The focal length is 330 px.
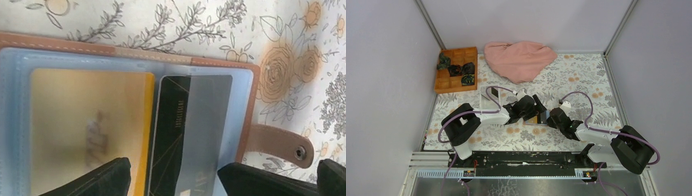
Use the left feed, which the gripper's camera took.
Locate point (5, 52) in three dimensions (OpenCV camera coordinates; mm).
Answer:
(-59, -16, 131)

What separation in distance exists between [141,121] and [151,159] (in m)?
0.02

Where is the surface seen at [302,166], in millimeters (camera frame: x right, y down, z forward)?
(88, 46, 211)

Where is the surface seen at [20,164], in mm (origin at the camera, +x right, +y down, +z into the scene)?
(-59, 27, 138)

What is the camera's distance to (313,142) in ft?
0.94

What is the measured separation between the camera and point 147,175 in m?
0.17

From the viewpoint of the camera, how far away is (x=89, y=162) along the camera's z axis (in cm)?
15.3

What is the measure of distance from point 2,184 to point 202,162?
102 mm

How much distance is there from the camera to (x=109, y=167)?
13.4cm

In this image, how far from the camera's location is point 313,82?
0.26m

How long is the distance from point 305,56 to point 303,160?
0.283 ft

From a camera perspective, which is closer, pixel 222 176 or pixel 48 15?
pixel 48 15

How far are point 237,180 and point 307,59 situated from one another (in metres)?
0.12

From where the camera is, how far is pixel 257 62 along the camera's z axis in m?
0.22

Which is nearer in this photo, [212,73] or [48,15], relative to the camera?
[48,15]

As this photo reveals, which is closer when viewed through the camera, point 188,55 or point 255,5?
point 188,55

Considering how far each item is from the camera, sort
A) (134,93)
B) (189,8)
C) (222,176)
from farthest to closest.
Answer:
(222,176) → (189,8) → (134,93)

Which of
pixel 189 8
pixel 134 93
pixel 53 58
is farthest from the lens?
pixel 189 8

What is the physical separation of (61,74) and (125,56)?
1.29 inches

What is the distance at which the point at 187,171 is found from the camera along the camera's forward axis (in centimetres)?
19.0

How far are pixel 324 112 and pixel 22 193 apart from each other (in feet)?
0.81

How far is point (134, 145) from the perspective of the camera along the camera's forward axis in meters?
0.17

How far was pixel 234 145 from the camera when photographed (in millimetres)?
216
